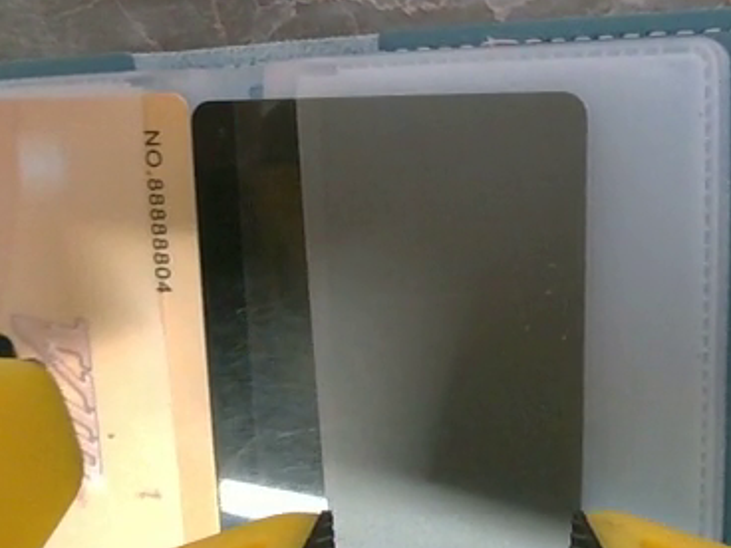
the camera and the grey card at (441,342) less than 6.6 centimetres apart? Return a boolean. Answer: False
What's the range from the camera to the surface at (326,477)? Measure in cm. Digits only. Answer: 11.5
If I'm looking through this camera, how far away is the surface at (612,439)? Measure in cm. Digits only. Answer: 9.7
what is distance of the surface at (714,247) to the camera
Measure in cm. Digits only. Answer: 8.8
